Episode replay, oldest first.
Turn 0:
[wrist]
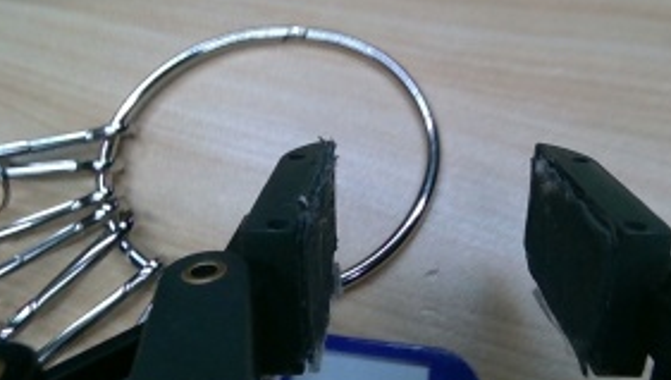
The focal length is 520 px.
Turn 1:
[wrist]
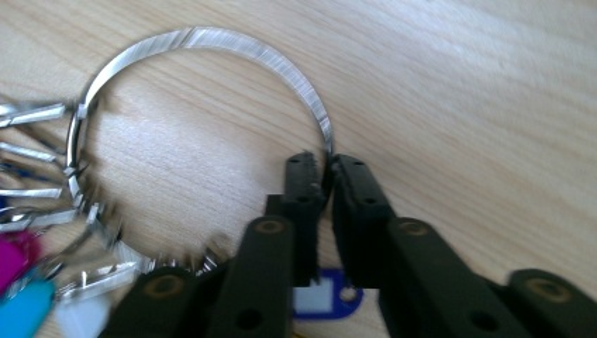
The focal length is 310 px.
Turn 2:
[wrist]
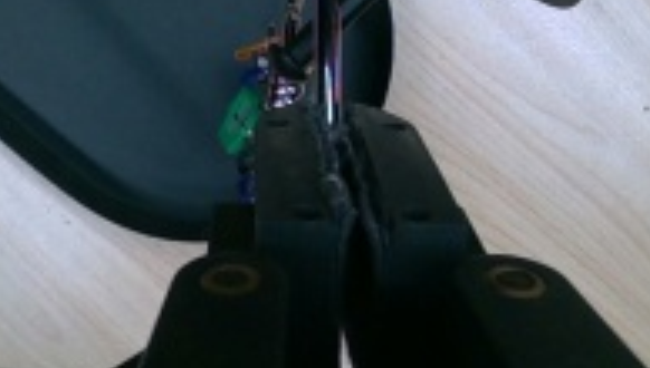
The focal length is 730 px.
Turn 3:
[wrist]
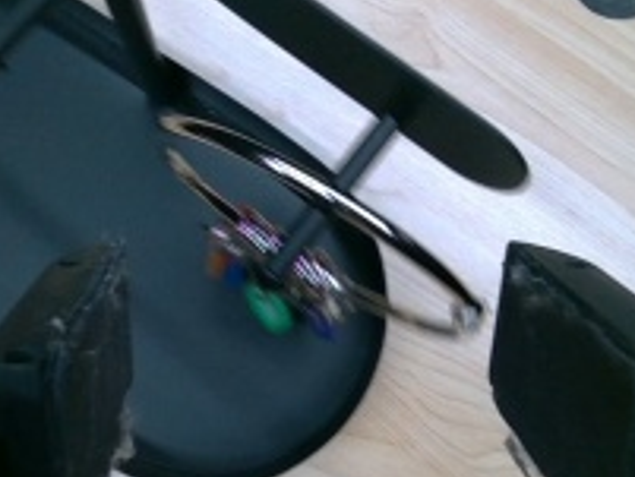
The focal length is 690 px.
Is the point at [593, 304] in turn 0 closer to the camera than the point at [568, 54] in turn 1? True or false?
True.
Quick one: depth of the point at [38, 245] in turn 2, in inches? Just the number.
12.2
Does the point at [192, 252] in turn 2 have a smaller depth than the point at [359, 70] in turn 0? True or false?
False.
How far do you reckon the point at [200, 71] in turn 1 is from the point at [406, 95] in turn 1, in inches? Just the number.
2.7
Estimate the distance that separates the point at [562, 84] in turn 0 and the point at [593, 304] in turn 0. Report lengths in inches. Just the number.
3.4
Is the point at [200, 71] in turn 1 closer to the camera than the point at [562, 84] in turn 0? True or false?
True.
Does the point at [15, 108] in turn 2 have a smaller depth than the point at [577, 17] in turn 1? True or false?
False.
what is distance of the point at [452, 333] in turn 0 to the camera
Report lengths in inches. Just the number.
4.4
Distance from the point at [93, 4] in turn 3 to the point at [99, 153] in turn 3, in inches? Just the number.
2.7
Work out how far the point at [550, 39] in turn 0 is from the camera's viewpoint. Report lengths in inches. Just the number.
5.8
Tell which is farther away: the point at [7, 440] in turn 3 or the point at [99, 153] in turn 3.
point at [99, 153] in turn 3
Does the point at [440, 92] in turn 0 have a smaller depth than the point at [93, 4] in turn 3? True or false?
True.
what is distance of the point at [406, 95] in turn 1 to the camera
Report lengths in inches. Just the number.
4.1
